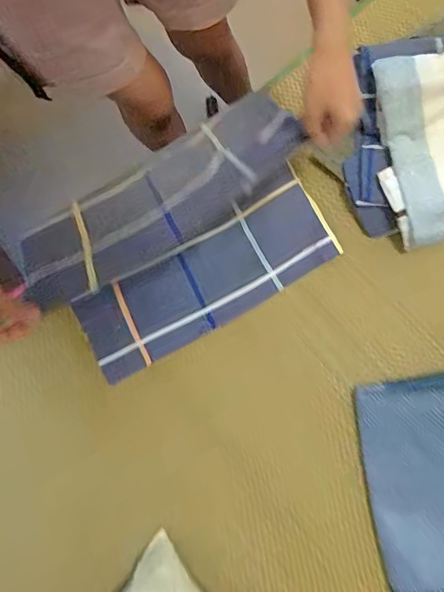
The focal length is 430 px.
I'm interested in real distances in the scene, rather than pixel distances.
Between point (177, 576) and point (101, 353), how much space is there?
281mm

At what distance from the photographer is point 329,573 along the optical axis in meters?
0.603

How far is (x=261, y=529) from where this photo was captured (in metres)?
0.623

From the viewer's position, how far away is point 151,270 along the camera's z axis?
0.658 metres

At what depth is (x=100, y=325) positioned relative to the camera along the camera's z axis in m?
0.651

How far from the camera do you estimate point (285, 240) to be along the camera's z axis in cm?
62.3

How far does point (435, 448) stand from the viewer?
55.5 cm

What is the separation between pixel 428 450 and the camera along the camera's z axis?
559 millimetres

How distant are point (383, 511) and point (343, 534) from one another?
0.203ft

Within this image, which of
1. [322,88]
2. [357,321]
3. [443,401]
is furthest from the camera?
[357,321]

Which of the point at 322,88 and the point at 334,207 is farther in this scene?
the point at 334,207

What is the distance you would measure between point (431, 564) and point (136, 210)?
22.87 inches

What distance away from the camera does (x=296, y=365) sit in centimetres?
63.3

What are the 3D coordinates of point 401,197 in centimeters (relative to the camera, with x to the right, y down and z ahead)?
(25.1, -13.7, 55.8)

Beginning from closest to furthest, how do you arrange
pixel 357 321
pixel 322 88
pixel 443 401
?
pixel 322 88 < pixel 443 401 < pixel 357 321

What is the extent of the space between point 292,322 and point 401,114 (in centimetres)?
33.4

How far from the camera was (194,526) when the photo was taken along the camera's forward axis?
0.626 m

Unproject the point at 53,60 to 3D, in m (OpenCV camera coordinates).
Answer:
(-0.205, -0.292, 0.525)

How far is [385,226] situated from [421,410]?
9.81 inches

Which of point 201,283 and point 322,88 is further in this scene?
point 201,283

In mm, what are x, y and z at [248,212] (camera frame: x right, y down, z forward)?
(43, -127, 630)

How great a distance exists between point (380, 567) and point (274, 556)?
0.436ft
